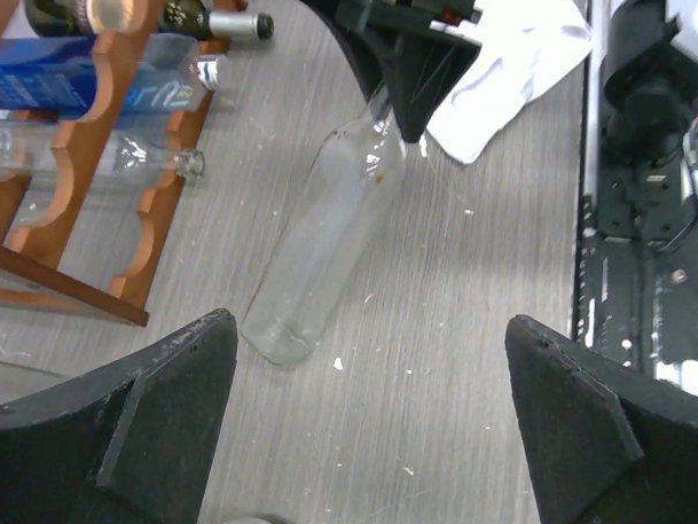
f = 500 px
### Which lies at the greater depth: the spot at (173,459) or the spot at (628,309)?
the spot at (628,309)

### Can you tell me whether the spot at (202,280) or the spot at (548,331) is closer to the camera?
the spot at (548,331)

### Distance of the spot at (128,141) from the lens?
51.8 cm

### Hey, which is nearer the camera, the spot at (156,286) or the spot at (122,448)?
the spot at (122,448)

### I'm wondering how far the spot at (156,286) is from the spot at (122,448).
45.5 cm

